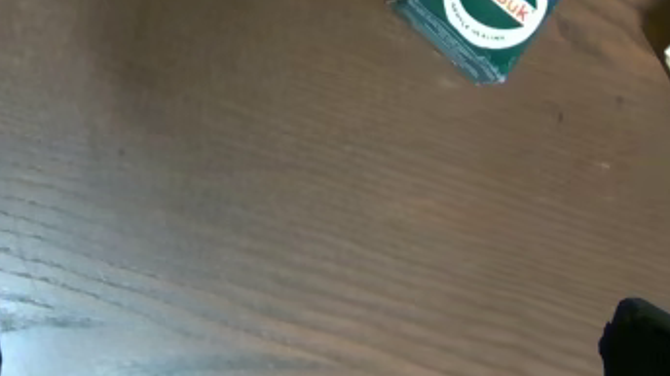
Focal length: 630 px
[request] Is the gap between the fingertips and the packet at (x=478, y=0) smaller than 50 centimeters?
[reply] yep
